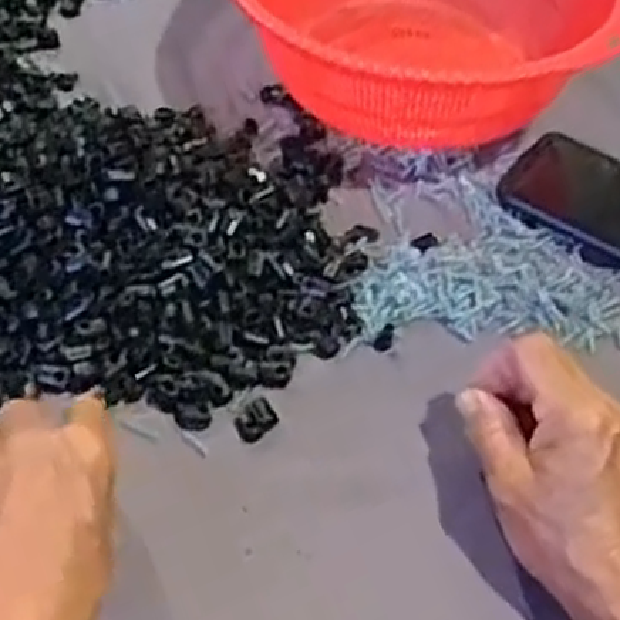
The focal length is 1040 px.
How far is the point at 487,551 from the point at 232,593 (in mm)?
112

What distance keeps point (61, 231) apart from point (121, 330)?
59mm

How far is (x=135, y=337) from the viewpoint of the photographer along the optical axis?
50.3 cm

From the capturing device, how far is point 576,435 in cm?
41.8

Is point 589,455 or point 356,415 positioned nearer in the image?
point 589,455

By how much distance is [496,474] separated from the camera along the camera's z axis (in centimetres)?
43.7

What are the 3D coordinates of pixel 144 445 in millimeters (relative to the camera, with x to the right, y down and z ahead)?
(-74, 61, 471)

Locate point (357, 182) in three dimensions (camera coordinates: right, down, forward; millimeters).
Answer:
(28, -74, 600)

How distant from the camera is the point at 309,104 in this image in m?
0.62

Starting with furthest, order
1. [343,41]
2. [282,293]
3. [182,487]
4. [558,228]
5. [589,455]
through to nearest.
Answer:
1. [343,41]
2. [558,228]
3. [282,293]
4. [182,487]
5. [589,455]

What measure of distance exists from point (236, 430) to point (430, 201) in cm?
19.3

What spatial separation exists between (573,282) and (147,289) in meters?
0.23

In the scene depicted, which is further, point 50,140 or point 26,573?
point 50,140

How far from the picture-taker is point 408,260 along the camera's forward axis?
21.71 inches

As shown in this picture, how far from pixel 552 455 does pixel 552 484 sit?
0.45 inches

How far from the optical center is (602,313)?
1.813 ft

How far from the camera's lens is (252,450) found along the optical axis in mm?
482

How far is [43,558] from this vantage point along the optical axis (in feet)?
1.17

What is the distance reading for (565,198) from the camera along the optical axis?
0.61 m

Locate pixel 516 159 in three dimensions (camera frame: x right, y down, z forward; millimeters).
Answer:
(125, -91, 623)

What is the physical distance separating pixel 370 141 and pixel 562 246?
131 millimetres

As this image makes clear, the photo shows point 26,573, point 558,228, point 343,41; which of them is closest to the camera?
point 26,573

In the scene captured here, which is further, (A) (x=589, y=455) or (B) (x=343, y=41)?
(B) (x=343, y=41)
